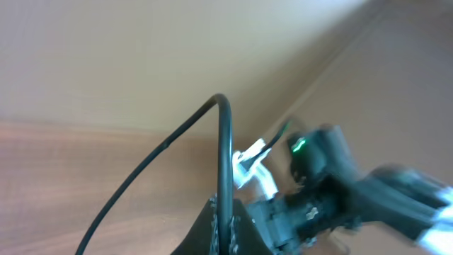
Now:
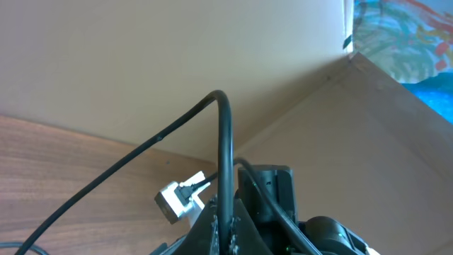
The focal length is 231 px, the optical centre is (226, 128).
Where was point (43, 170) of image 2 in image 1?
[83, 175]
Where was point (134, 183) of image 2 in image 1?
[172, 175]
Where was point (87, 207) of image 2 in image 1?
[129, 205]
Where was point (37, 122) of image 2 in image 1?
[70, 133]
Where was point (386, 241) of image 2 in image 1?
out of view
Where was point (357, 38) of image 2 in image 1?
out of view
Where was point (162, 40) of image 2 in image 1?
[165, 22]
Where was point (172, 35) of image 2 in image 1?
[174, 14]
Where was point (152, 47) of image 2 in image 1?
[157, 32]
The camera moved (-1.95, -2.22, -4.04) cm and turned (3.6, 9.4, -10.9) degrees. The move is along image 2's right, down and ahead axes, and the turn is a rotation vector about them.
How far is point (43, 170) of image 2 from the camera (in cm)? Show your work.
Match in image 1: (83, 175)
Lens distortion: small
Corrected for the turn = (83, 175) rotated by (-3.6, -9.4, 10.9) degrees = (13, 161)
Parallax in x = 13 − 43 = -30 px
Pixels from centre = 13 − 226 = -213 px
Depth = (focal length × move right − pixels from centre × move ahead) ÷ parallax = (231 × (-1.95) − (-213) × (-4.04)) ÷ (-30) = (-450.45 − 860.52) ÷ (-30) = -1310.97 ÷ (-30) = 43.7 cm
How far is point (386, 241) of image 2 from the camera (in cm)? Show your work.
Match in image 1: out of view, so can't triangulate
Depth by eye ≈ 71.7 cm
